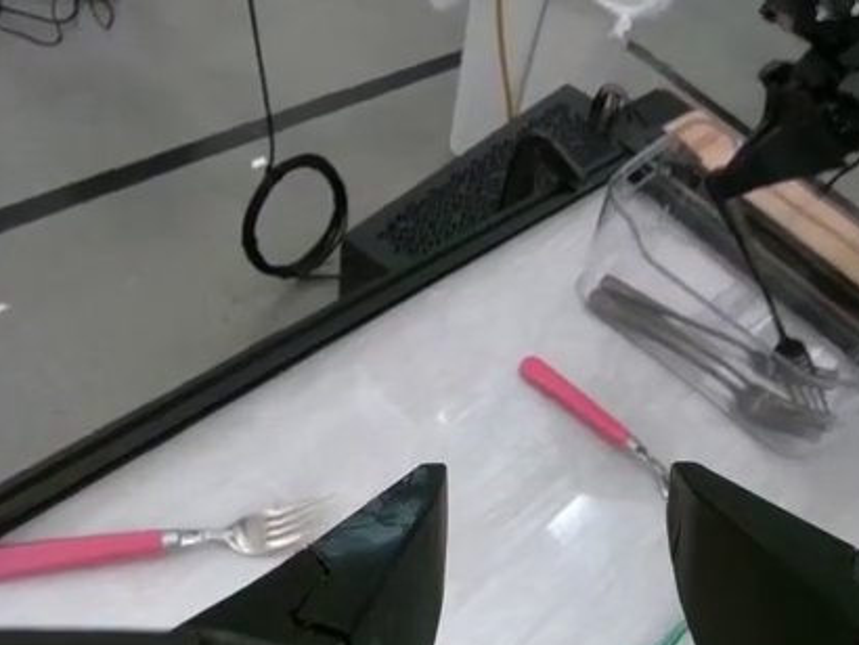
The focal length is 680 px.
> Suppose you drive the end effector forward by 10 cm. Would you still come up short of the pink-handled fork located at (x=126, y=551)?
Yes
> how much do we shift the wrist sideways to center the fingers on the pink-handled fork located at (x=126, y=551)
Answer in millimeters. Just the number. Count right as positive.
-211
